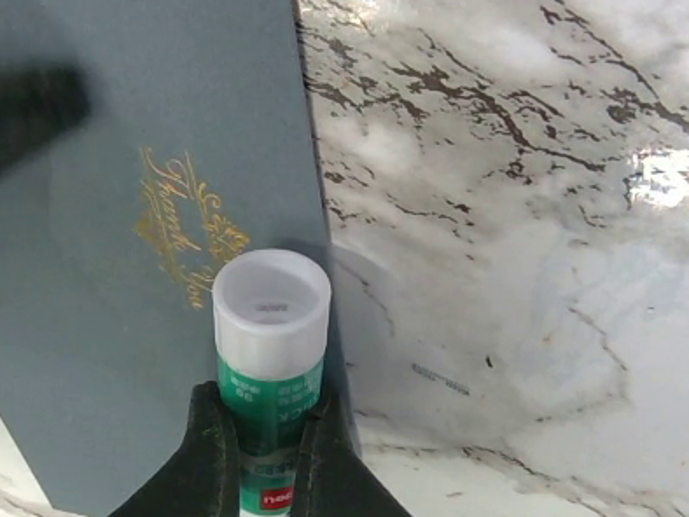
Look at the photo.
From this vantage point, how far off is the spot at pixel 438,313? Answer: 12.7 cm
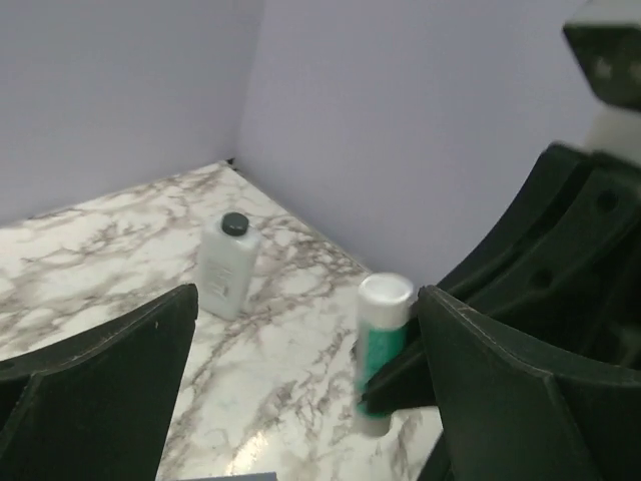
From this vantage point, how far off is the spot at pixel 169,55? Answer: 67.0 cm
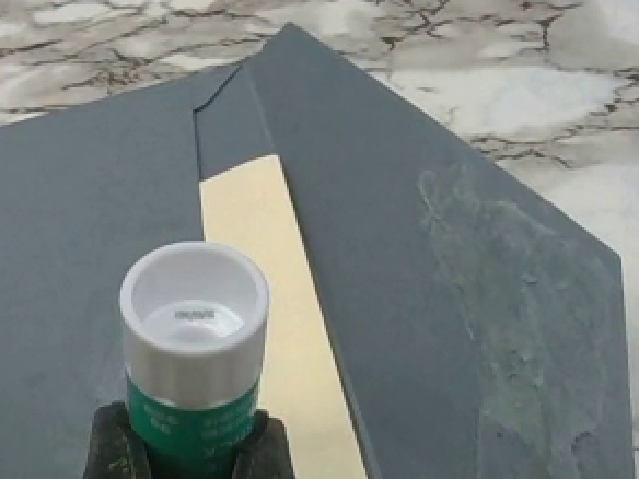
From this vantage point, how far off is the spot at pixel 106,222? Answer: 21.4 cm
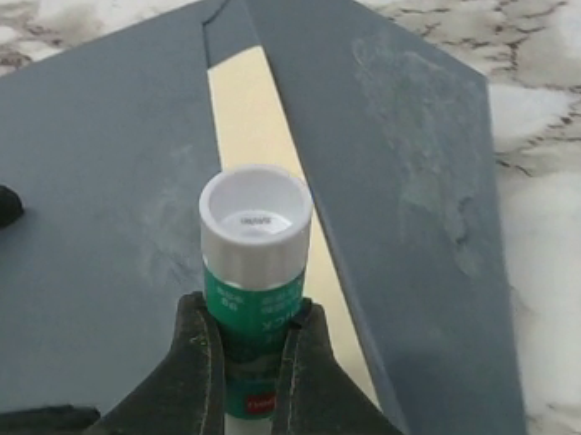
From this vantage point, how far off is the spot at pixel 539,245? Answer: 17.6 cm
